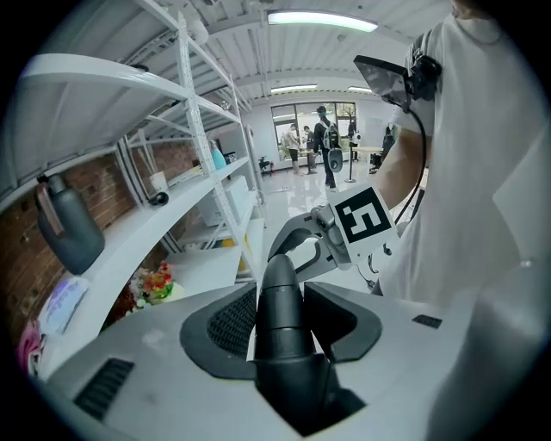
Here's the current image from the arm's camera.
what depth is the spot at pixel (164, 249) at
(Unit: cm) About 80.8 cm.
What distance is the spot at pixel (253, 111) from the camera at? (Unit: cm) Roughly 394.8 cm.
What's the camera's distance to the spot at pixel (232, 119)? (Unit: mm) That's 922 mm.
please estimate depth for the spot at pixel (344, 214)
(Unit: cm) Depth: 14.9 cm.
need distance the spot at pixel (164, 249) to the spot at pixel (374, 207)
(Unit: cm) I'd say 123.6 cm.
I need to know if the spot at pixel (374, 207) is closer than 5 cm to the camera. Nope.
